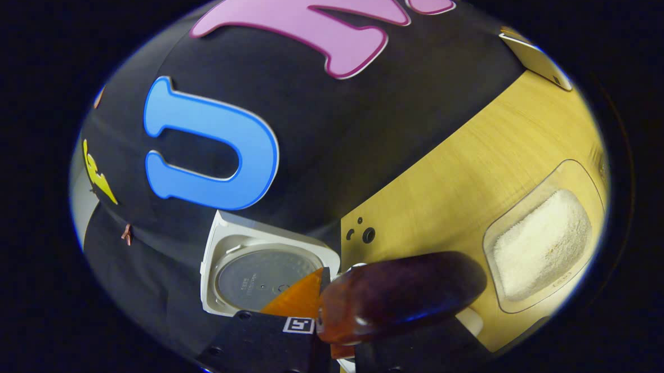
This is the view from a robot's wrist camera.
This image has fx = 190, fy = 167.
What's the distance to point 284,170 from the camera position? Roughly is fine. 0.35 m
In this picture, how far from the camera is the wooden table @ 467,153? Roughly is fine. 0.36 m
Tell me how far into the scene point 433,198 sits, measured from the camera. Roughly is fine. 0.41 m
